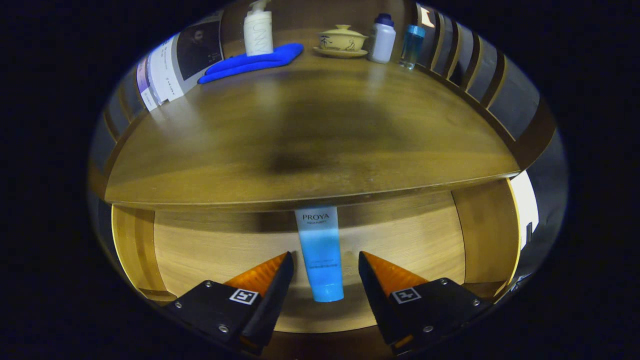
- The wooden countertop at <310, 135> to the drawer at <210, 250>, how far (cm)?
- 18.5 centimetres
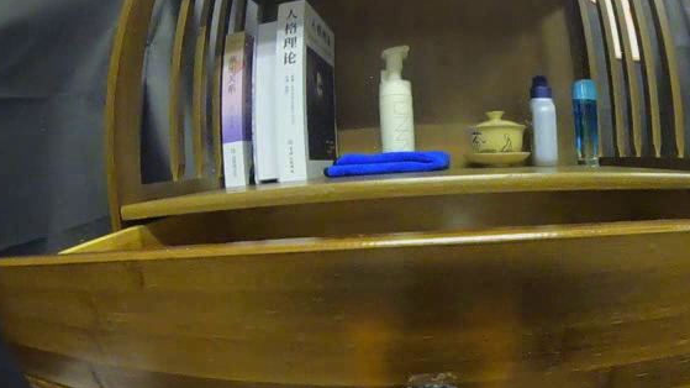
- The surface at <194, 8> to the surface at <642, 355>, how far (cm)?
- 57.8 centimetres
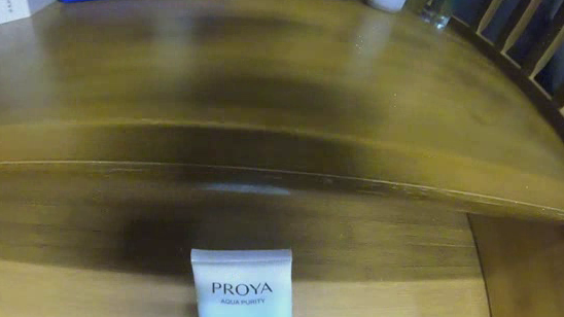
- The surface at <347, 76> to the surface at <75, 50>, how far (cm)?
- 13.6 centimetres
